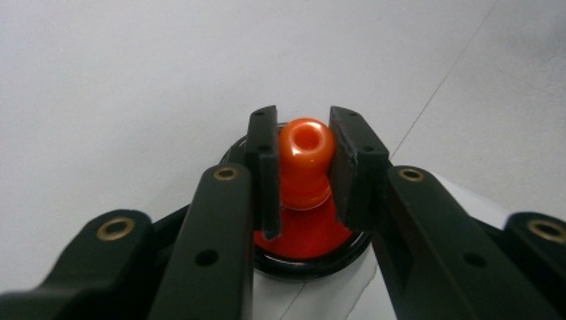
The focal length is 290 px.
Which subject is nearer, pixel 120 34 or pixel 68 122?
pixel 68 122

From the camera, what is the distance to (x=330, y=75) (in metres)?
0.170

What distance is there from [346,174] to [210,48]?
0.134 meters

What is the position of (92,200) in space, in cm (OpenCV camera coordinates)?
(-8.0, 1.7, 12.1)

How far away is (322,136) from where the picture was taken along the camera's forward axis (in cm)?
9.4

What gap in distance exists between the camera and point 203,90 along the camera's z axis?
0.518 ft

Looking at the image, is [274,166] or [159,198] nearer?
[274,166]

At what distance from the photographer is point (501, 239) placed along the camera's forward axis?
0.060m

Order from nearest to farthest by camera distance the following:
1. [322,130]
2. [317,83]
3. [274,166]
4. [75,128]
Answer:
[274,166]
[322,130]
[75,128]
[317,83]

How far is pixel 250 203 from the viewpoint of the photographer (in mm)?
64

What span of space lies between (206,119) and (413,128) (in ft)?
0.356

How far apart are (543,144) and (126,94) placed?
0.224 meters

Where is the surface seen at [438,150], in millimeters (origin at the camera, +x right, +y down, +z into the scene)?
(79, -5, 147)

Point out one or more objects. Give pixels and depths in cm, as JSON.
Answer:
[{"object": "orange knob", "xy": [306, 156], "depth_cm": 9.3}]

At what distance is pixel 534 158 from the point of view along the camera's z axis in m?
0.149

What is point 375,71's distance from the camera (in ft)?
0.574

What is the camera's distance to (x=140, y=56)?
16.8cm

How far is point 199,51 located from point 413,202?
156mm
